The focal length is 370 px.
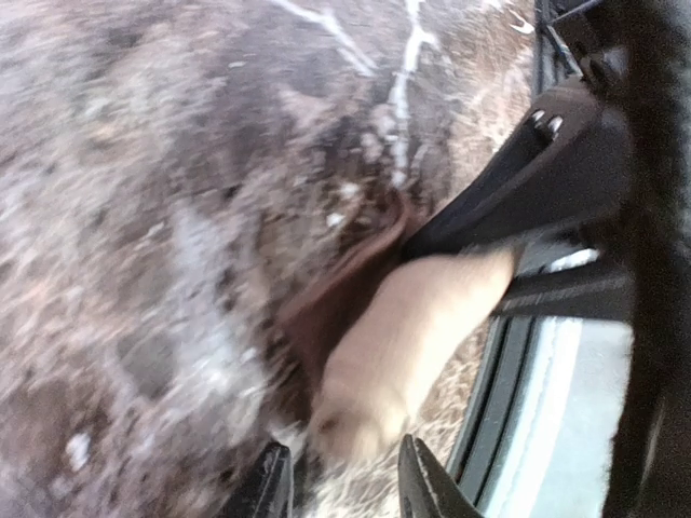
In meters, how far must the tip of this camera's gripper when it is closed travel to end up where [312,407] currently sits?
0.02

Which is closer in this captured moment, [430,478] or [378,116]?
[430,478]

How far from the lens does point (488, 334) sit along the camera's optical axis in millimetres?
161

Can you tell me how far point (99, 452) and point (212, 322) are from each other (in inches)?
1.76

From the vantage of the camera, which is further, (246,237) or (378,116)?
(378,116)

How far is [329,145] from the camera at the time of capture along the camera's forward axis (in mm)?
113

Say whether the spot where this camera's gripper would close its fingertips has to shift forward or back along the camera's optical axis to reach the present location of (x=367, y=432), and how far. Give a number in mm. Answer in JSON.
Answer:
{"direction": "back", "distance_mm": 21}

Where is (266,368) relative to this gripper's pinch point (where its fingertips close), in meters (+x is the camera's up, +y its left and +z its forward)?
(0.025, 0.021, 0.004)

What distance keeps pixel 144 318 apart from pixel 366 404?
0.177 feet

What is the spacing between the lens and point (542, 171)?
7.5cm

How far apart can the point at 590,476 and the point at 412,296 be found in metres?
0.40

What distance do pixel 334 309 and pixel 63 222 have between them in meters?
0.08

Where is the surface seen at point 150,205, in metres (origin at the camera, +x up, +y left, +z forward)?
(0.013, 0.045, 0.081)

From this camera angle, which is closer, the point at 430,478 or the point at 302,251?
the point at 430,478

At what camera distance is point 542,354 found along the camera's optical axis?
193 mm

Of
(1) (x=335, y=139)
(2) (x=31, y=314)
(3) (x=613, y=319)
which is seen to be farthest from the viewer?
(1) (x=335, y=139)

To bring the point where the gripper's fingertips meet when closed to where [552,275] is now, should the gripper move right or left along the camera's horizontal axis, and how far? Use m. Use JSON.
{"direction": "right", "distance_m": 0.058}

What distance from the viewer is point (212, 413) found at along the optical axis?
86 mm

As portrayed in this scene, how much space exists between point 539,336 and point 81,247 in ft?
0.72

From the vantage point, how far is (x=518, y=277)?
0.333 feet

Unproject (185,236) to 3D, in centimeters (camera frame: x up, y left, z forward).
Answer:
(0.6, 3.7, 8.6)

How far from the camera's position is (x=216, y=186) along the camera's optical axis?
9.1 centimetres

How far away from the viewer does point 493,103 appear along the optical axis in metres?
0.18

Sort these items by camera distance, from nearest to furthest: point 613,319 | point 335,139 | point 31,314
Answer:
1. point 31,314
2. point 613,319
3. point 335,139

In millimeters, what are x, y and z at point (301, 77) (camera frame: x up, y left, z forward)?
(58, 11, 108)

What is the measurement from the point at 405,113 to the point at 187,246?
0.318 feet

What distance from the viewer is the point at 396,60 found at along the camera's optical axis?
0.14 metres
